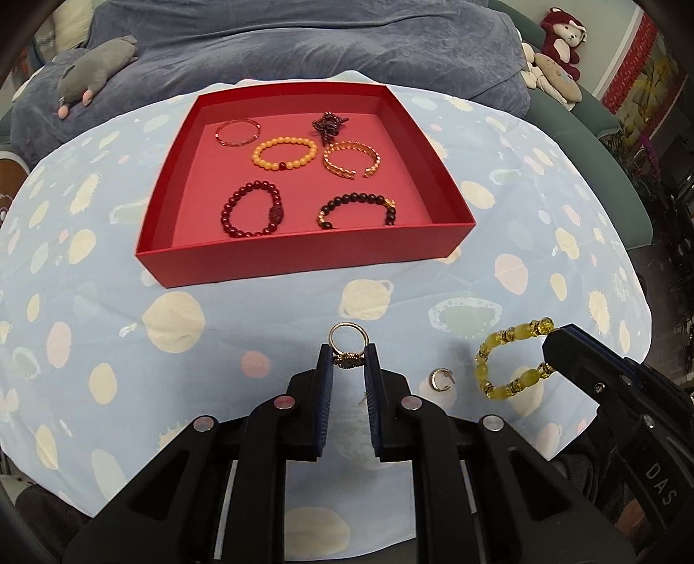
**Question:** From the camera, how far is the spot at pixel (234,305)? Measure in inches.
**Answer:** ~7.1 in

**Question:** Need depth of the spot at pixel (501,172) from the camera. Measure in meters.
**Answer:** ~0.310 m

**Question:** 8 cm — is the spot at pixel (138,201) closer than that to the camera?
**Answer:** no

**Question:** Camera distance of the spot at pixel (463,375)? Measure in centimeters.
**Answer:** ~18.0 cm

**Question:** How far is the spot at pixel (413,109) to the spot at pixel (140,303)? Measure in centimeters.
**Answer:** ~43.8 cm

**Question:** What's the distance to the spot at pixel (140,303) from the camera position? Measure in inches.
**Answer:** ~6.5 in

